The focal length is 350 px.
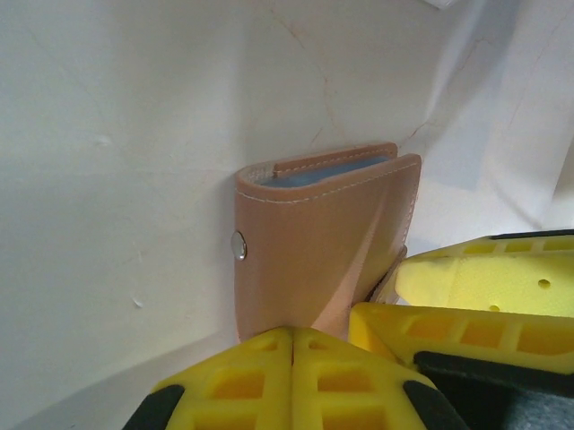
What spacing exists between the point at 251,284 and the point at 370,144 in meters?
0.066

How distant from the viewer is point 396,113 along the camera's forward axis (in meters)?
0.129

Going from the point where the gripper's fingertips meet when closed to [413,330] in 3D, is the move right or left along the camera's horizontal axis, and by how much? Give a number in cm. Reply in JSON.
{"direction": "right", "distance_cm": 3.0}

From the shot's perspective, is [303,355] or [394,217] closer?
[303,355]

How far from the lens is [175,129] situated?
0.234 ft

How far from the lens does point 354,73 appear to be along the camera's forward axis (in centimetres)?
10.6

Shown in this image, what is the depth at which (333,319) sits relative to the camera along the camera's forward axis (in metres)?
0.102

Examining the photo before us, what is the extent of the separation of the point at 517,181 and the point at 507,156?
0.066 metres

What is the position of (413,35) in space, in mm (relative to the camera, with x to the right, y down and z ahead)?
(44, -63, 123)

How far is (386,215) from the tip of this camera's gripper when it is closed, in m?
0.048

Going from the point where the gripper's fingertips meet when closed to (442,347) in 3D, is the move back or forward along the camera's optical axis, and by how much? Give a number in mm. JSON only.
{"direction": "back", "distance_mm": 20}

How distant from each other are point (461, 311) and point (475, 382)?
2.7cm

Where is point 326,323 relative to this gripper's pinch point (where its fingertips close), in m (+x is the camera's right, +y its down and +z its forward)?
(0.010, -0.004, 0.007)

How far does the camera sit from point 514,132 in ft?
0.824

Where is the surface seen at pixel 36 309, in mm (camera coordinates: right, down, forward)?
(-45, 17, 63)

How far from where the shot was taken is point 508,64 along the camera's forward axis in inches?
7.89

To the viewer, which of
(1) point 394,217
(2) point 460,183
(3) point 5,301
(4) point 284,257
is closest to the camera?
(3) point 5,301

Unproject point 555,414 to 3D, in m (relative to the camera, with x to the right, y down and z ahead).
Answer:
(0.043, 0.032, 0.056)

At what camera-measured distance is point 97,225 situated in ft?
0.216

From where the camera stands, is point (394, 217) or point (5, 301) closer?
point (5, 301)

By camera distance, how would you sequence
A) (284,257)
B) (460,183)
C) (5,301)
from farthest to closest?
1. (460,183)
2. (284,257)
3. (5,301)

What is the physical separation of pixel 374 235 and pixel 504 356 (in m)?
0.048

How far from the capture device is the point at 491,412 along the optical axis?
0.197ft

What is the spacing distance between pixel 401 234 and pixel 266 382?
0.256 ft

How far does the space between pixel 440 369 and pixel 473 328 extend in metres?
0.018

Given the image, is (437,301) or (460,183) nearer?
(437,301)

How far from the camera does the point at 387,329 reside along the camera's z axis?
0.087 m
